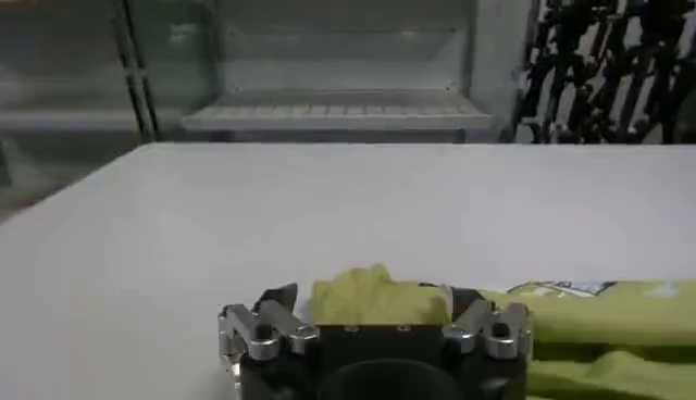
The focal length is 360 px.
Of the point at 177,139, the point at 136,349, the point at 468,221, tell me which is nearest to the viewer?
the point at 136,349

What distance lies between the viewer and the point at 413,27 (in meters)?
1.248

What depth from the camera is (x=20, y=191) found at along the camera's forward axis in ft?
4.648

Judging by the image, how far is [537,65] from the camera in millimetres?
1175

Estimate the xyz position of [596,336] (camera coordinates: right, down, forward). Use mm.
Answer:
(154, 82, 222)

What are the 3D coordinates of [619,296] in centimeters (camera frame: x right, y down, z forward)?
(18.5, 6.3, 24.4)

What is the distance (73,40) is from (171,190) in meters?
1.275

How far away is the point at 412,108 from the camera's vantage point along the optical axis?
1134mm

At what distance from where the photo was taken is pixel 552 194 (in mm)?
429

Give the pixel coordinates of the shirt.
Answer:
(381, 295)

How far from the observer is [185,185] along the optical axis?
457 mm

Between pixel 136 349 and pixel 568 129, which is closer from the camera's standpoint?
pixel 136 349

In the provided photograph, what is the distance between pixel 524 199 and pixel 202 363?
0.370m

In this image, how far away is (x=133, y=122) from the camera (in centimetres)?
98.8

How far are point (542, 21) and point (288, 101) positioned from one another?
2.850 feet

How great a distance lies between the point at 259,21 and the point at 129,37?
50.1 centimetres

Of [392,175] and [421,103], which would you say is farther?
[421,103]

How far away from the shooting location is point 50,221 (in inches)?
14.73
